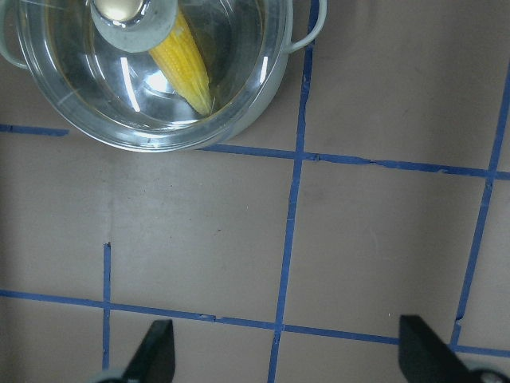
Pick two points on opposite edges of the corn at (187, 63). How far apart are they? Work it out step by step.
Physical size: about 4.2 cm
Endpoints: (164, 74), (202, 58)
Apparent size = sqrt((202 - 164)^2 + (74 - 58)^2) = 41 px
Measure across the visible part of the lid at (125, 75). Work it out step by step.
Physical size: about 21.7 cm
Endpoints: (33, 75), (268, 75)
Apparent size = 268 - 33 = 235 px
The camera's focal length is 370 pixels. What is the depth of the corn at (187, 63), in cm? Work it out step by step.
Depth = focal length * physical size / apparent size = 370 * 4.2 / 41 = 37.9 cm
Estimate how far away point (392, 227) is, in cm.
47.5
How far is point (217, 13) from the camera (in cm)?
42.1
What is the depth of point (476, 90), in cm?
43.8
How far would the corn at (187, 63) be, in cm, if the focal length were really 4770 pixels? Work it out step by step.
Depth = focal length * physical size / apparent size = 4770 * 4.2 / 41 = 488.6 cm
